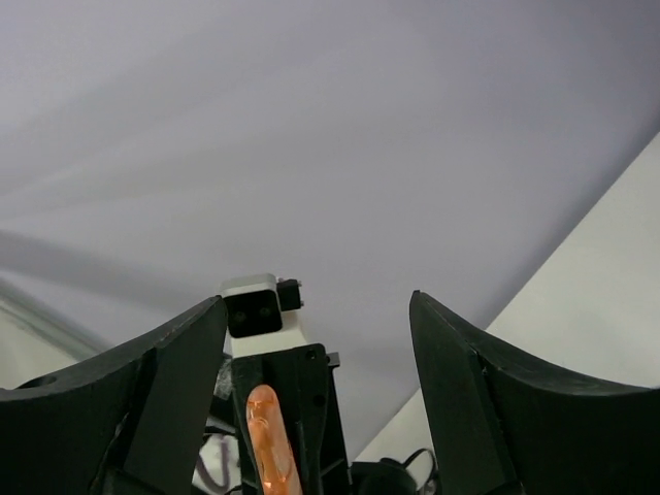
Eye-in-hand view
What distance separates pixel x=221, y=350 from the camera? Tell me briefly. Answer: Looking through the camera, pixel x=221, y=350 is about 143 mm away.
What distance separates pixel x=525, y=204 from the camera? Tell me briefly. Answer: Looking through the camera, pixel x=525, y=204 is about 653 mm away.
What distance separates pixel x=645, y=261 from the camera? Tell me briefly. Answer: Looking through the camera, pixel x=645, y=261 is about 473 mm away.
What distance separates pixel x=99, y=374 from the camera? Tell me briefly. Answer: Looking through the camera, pixel x=99, y=374 is about 78 mm away.
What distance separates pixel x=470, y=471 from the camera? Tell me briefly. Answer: Looking through the camera, pixel x=470, y=471 is about 87 mm away.
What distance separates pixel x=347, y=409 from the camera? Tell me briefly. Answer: Looking through the camera, pixel x=347, y=409 is about 761 mm away.
